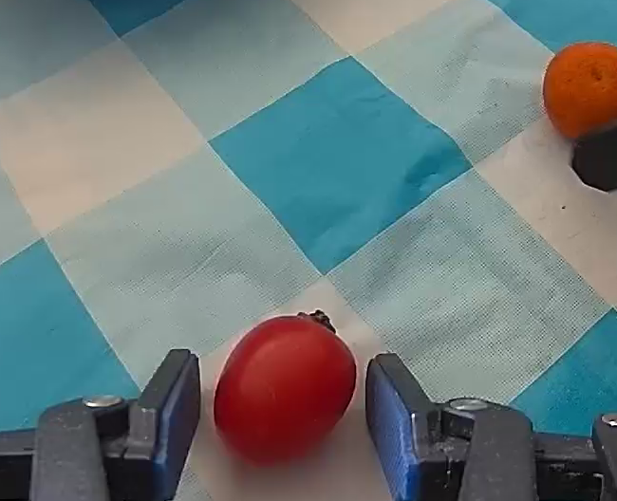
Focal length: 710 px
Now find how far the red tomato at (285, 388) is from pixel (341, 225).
6.5 cm
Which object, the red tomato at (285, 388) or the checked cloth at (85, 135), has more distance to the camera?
The checked cloth
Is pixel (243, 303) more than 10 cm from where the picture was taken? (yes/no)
Yes
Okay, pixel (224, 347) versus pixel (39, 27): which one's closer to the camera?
Pixel (224, 347)
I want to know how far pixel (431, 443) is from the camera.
10.4 cm
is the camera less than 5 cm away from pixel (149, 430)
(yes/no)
No
